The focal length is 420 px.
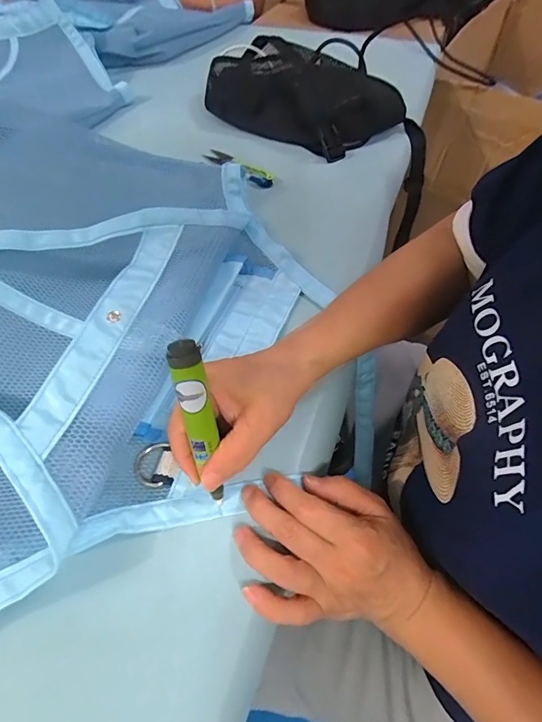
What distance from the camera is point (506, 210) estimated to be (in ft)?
0.926

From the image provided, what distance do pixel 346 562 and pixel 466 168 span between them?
0.828 meters

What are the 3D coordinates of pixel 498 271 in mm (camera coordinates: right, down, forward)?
(141, -56, 260)

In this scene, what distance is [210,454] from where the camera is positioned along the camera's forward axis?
26.0 cm

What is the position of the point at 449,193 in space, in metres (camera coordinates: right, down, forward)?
(0.365, -0.343, 0.858)

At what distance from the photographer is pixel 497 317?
0.817 feet

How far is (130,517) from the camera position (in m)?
0.278

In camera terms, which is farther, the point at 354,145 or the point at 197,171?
the point at 354,145

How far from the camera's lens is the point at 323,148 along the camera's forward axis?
0.526 m

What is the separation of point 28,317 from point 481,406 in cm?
36.2

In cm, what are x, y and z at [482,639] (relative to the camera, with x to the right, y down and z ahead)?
(13.0, 17.1, 25.8)

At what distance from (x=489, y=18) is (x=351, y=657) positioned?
1340 mm

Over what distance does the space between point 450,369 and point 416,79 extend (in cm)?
75.6

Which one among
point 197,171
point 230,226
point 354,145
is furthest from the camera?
point 354,145

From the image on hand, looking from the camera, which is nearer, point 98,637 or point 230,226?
point 98,637

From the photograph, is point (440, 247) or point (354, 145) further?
point (354, 145)

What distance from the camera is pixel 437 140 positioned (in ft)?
2.708

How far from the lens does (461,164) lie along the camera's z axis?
2.700ft

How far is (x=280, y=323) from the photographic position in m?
0.379

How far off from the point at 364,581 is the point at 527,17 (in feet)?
4.513

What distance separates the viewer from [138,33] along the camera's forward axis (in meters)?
0.675

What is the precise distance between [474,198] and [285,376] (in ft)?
0.675

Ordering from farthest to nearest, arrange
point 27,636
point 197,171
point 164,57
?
point 164,57 > point 197,171 > point 27,636
